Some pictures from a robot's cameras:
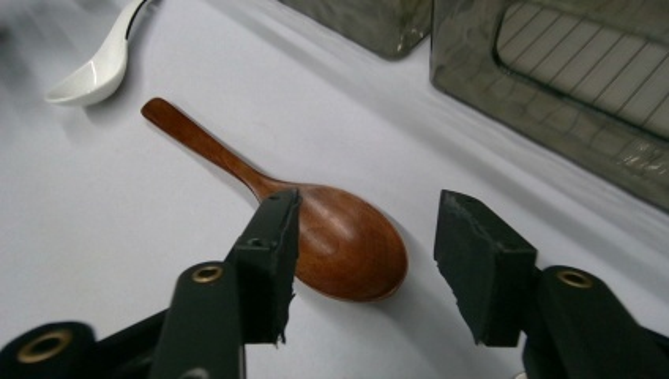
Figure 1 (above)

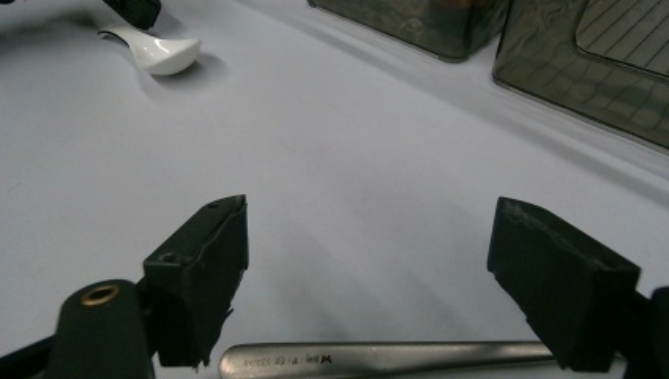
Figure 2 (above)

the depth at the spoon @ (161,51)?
The spoon @ (161,51) lies at roughly 8.8 inches from the camera.
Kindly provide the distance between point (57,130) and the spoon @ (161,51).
In the real scene, point (57,130) and the spoon @ (161,51) are separated by 3.2 inches, point to point.
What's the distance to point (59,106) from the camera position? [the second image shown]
By my estimate, point (59,106) is 9.0 inches from the camera.
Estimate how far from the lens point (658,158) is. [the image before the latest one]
Point (658,158) is at a depth of 4.5 inches.
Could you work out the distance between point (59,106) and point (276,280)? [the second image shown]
The 3D distance between point (59,106) and point (276,280) comes to 8.3 inches.
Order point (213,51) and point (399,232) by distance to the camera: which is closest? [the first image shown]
Out of point (213,51) and point (399,232), closest to the camera is point (399,232).
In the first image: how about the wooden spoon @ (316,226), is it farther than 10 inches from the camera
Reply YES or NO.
NO
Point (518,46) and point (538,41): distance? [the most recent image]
The direct distance between point (518,46) and point (538,41) works out to 0.4 inches.
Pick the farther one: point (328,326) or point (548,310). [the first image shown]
Out of point (328,326) and point (548,310), the one further from the camera is point (328,326).
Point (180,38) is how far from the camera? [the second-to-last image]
The scene depth at point (180,38) is 9.6 inches.
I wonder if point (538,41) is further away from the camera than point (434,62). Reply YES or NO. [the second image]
NO
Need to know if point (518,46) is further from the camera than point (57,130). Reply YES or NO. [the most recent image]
NO
